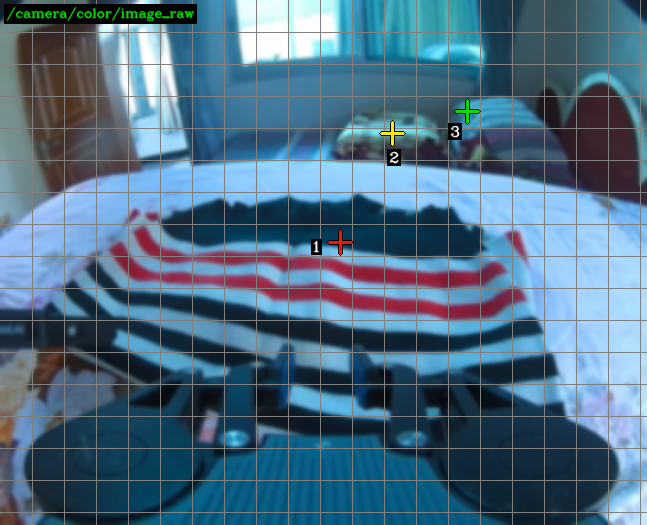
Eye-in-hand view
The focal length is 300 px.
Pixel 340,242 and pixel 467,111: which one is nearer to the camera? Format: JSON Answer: {"result": "pixel 340,242"}
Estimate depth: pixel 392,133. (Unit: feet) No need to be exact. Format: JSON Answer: {"result_ft": 4}
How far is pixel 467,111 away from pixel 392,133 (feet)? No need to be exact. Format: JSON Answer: {"result_ft": 2}
